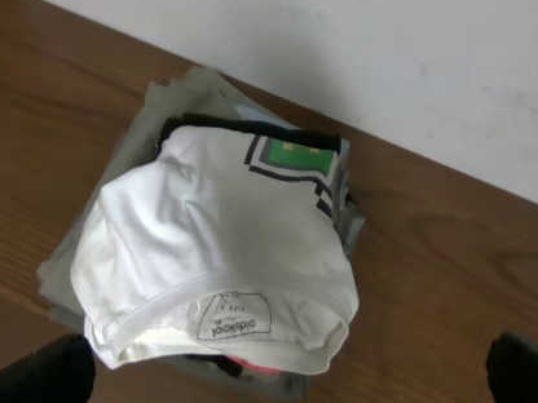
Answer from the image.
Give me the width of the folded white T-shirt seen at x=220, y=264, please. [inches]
8.7 in

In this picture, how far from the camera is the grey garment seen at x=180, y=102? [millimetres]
459 mm

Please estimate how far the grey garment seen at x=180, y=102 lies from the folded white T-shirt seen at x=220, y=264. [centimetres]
21.2 cm

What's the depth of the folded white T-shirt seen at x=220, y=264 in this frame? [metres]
0.335 m

